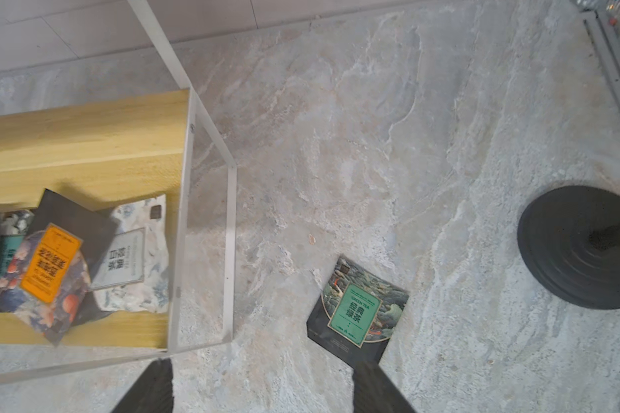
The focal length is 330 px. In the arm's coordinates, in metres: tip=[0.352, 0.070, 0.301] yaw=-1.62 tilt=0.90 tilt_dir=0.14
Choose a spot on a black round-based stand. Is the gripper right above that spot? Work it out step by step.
Black round-based stand: at (598, 279)
Going straight down, the gripper lands at: (324, 352)
Error right in the picture ≈ 0.257 m
Error up in the picture ≈ 0.062 m
Picture right, in the arm's axes = (cos(yaw), sin(yaw)) = (cos(-1.62), sin(-1.62)) = (-0.049, -0.999)
Picture up, in the arm's axes = (-sin(yaw), cos(yaw)) = (0.999, -0.049)
Move = error right · picture right + error up · picture up = 0.257 · (-0.049, -0.999) + 0.062 · (0.999, -0.049) = (0.049, -0.260) m
Target = tip + move = (0.352, 0.070) + (0.049, -0.260) = (0.401, -0.190) m
Length of the move = √(0.049² + (-0.260)²) = 0.265 m
Lined up (within 0.02 m)? 0.265 ≥ 0.02, so no
